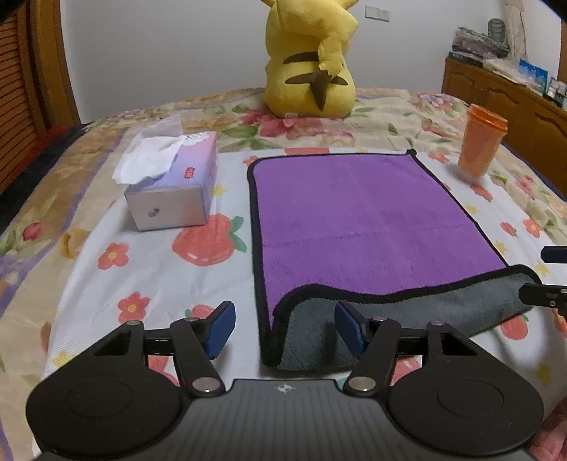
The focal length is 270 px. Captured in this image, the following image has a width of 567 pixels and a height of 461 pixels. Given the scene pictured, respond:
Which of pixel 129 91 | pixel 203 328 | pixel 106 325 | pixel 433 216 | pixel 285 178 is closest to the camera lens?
pixel 203 328

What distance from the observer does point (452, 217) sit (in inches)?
11.58

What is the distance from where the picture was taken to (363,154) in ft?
1.329

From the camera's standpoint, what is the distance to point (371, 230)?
27.2 cm

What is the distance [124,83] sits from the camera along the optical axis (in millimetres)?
1137

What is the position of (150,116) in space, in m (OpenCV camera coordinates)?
(-0.401, -0.381, 0.633)

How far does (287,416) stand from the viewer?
49 millimetres

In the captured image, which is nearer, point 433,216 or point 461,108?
point 433,216

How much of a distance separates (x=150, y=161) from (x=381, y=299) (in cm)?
27.2

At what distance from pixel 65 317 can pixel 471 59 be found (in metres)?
2.058

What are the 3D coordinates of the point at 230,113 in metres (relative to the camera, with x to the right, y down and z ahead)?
(-0.152, -0.355, 0.633)

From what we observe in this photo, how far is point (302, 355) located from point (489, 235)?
0.303 m

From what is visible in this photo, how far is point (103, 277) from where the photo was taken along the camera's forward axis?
0.219 m

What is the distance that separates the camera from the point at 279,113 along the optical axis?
1.918 feet

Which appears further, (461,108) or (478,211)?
(461,108)

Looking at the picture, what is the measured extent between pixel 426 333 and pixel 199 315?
6.66 inches

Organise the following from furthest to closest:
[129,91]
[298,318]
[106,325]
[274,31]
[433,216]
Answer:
[129,91], [274,31], [433,216], [106,325], [298,318]

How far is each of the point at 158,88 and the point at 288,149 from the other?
1.360 metres

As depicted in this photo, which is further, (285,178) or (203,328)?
(285,178)

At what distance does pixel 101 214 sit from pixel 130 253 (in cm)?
13.5

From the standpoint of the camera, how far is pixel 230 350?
0.181m

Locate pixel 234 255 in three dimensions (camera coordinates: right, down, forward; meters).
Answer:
(-0.051, 0.009, 0.249)

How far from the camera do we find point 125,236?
10.42 inches
